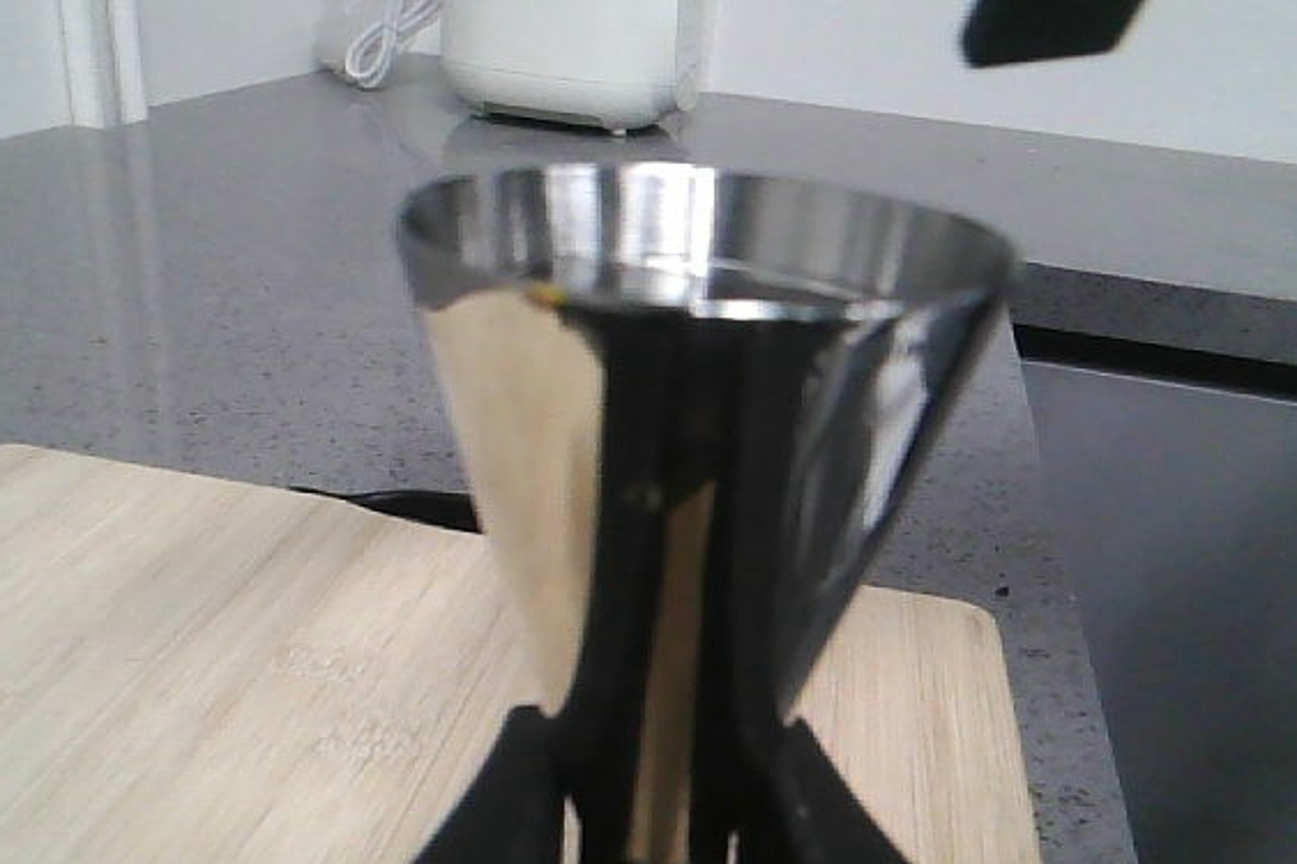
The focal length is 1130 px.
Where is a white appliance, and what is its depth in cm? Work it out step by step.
Position in the image: (595, 44)
Opposite edges: (443, 48), (701, 48)
Span in pixels = 701 − 443 = 258 px
Real span ≈ 21.6 cm
Depth = focal length × real span / span in pixels = 1130 × 21.6 / 258 = 94.6 cm
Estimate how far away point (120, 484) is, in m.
0.308
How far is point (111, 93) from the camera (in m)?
0.804
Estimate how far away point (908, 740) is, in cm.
24.1
